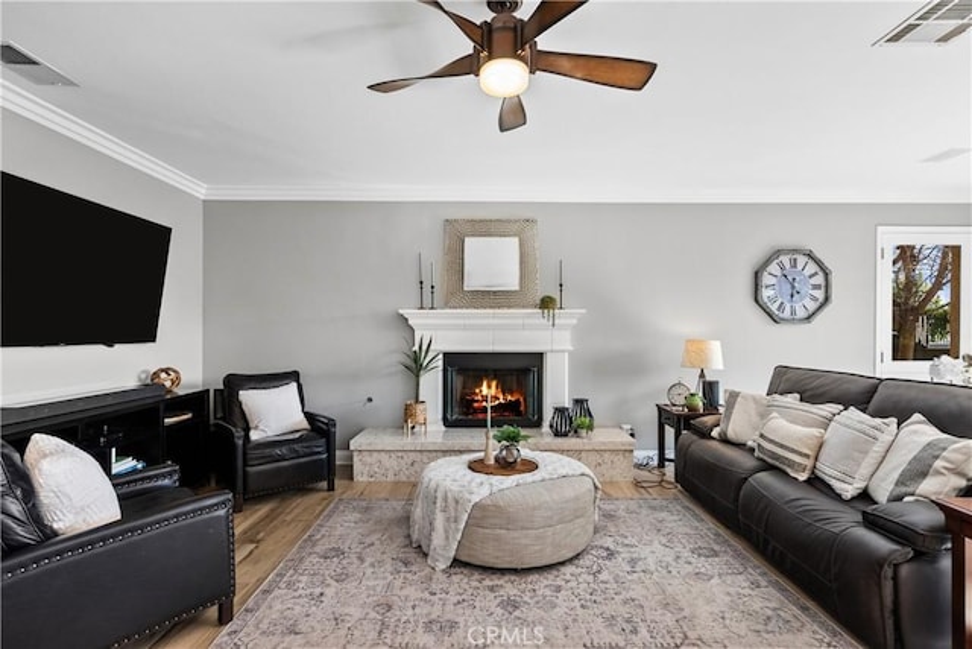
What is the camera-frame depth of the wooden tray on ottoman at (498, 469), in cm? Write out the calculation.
Edges: (467, 467), (538, 467)
Actual size parallel to the image plane ≈ 41.7 cm
Size in the image = 538 - 467 = 71 px
Focal length ≈ 530 px
Depth = focal length · actual size / size in the image = 530 · 41.7 / 71 = 311.3 cm
